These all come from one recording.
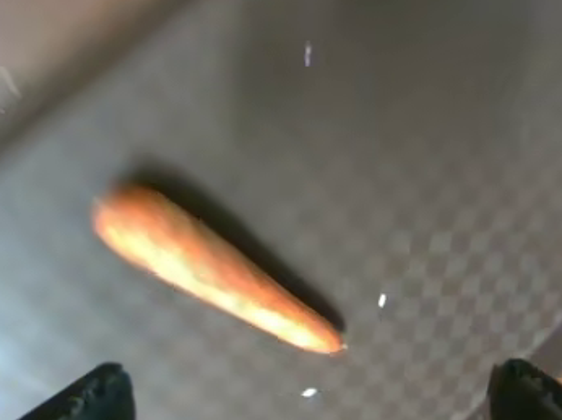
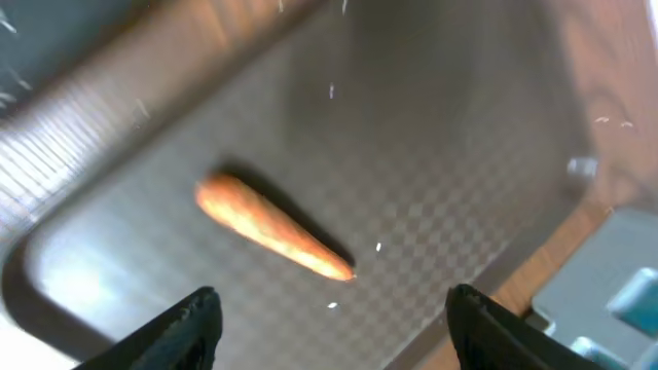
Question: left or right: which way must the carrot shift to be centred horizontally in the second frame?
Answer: Right

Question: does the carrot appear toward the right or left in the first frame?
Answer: Left

